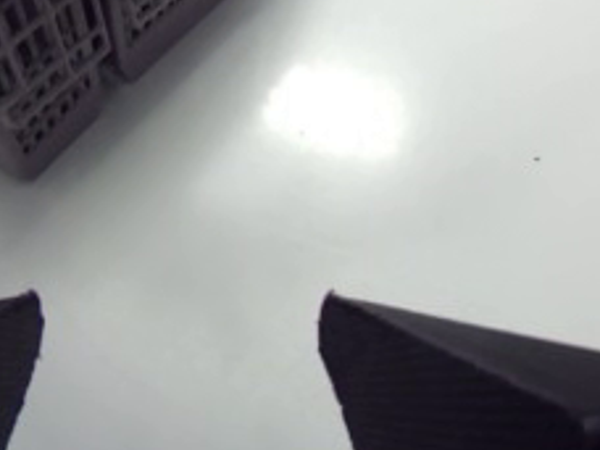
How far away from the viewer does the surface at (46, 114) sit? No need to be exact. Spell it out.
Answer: two hundred millimetres
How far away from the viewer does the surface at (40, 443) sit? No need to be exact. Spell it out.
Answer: one hundred seventy-four millimetres
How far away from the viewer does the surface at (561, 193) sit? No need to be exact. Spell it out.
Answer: two hundred forty-two millimetres
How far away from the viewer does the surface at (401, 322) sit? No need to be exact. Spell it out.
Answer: eighty-six millimetres
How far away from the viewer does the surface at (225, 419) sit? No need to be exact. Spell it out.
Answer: one hundred eighty-seven millimetres
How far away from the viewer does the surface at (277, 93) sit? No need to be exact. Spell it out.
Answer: two hundred forty-six millimetres
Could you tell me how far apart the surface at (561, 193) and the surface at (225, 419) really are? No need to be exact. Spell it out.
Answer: one hundred sixty-five millimetres
